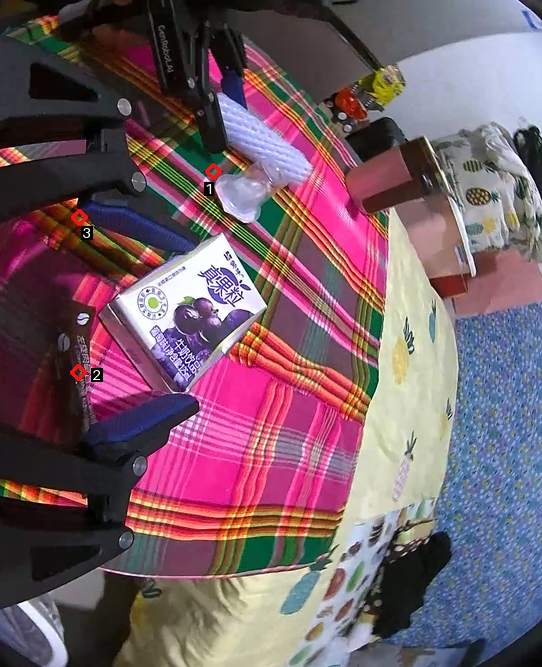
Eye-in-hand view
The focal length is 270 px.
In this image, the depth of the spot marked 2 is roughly 11 cm.
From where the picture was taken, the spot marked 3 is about 11 cm away.
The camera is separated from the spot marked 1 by 18 cm.
